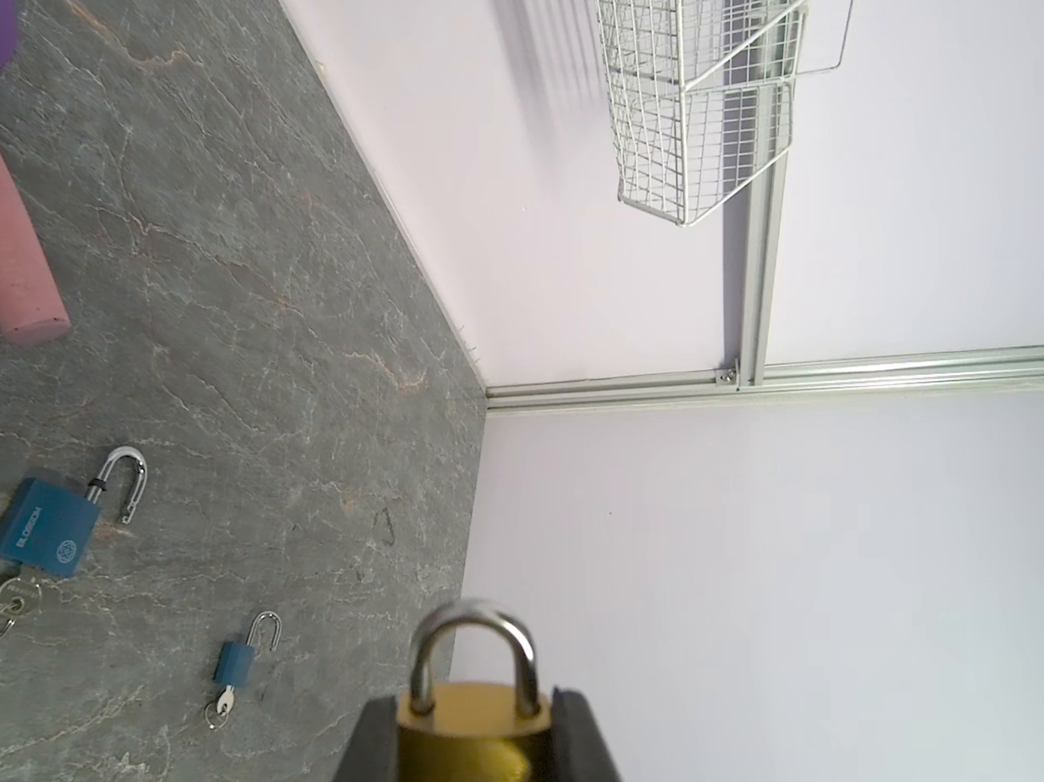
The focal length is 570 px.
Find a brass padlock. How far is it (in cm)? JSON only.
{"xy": [477, 748], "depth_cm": 7.8}
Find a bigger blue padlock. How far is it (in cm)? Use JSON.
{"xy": [41, 536], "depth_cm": 26.5}
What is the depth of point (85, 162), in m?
0.309
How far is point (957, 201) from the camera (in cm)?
55.8
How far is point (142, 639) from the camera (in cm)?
32.6
